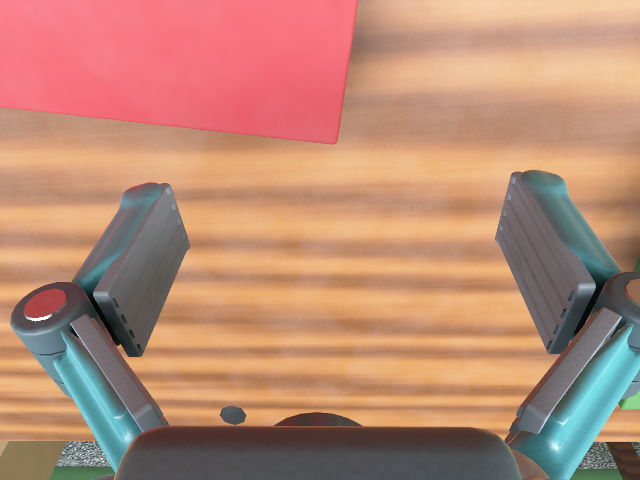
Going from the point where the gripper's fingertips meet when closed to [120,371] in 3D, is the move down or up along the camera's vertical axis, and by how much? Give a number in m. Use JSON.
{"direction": "down", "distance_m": 0.033}

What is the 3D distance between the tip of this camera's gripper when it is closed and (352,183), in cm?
18.3

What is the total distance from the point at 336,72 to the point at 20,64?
139mm

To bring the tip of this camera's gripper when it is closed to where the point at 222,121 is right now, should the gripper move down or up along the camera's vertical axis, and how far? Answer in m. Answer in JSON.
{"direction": "up", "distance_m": 0.047}

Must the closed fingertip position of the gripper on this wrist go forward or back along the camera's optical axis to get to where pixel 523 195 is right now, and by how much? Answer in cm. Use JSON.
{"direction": "back", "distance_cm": 1.9}

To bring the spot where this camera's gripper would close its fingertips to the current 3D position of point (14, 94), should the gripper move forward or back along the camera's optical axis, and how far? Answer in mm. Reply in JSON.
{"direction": "forward", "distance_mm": 71}

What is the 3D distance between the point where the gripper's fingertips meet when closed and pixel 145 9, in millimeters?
122

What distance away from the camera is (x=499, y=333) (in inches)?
16.46

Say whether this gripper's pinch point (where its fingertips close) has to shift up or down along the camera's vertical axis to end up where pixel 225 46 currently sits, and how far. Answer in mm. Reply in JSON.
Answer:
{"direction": "up", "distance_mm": 72}

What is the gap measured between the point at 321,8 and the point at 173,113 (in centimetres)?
8.3

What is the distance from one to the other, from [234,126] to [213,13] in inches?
1.95

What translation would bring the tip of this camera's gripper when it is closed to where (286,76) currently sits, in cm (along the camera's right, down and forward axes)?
(-2.0, -6.2, 6.1)

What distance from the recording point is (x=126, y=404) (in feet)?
0.253

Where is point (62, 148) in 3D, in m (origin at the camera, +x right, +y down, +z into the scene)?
(-0.175, -0.062, 0.305)

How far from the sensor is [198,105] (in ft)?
0.680

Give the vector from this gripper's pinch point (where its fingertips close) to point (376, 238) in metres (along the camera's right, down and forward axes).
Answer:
(0.038, 0.008, 0.212)

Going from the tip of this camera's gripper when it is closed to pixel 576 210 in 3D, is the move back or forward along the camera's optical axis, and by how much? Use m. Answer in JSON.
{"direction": "back", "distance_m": 0.026}

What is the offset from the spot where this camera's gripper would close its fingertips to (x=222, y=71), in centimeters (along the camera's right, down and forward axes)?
(-4.8, -6.4, 6.1)

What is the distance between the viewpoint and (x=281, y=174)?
12.30 inches

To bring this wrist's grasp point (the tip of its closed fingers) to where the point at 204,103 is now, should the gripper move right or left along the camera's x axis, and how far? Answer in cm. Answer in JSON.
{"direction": "left", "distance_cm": 5.9}
